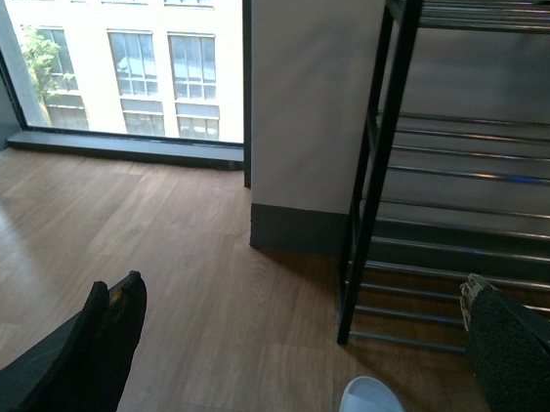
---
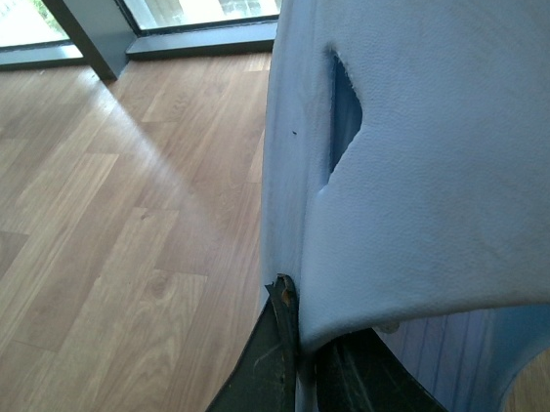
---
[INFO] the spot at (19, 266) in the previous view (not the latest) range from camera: 0.81 m.
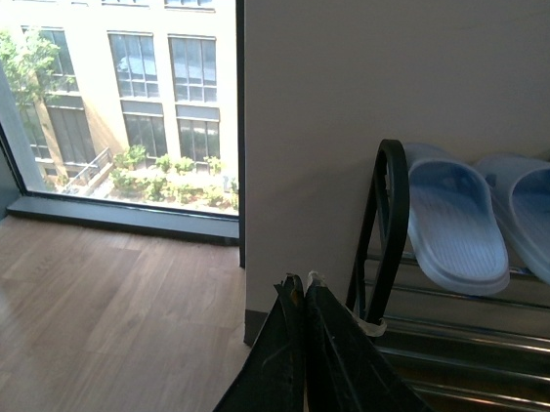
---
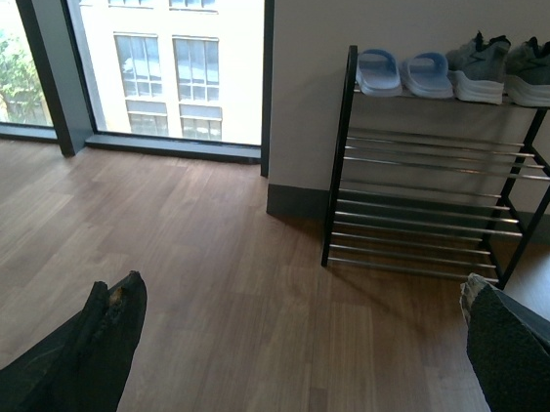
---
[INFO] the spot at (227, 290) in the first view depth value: 0.77 m.
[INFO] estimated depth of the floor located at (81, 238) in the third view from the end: 0.83 m.
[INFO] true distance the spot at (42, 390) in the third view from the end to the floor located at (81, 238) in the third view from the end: 0.30 m.
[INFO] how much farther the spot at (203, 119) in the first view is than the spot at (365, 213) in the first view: 0.70 m.
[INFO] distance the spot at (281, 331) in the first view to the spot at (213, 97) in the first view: 0.75 m.
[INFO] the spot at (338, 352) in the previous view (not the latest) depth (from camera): 0.07 m.
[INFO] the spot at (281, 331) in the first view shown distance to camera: 0.69 m.
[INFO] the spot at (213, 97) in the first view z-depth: 1.16 m.
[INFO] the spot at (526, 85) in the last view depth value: 0.77 m.
